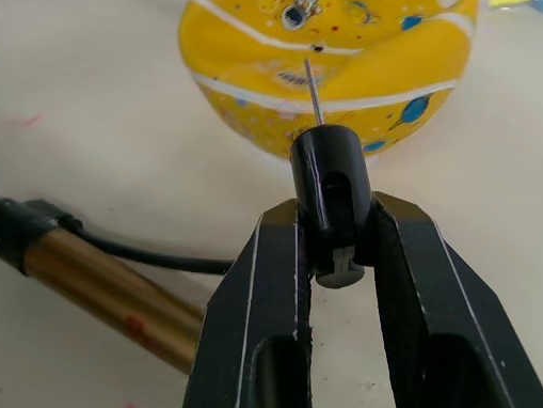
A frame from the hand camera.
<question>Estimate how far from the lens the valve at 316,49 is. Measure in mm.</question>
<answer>245 mm.</answer>
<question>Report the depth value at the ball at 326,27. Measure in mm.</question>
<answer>249 mm.</answer>
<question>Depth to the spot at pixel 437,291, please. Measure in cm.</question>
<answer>6.4 cm.</answer>
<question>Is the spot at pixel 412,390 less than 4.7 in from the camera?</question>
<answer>Yes.</answer>
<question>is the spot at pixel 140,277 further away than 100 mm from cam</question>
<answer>Yes.</answer>
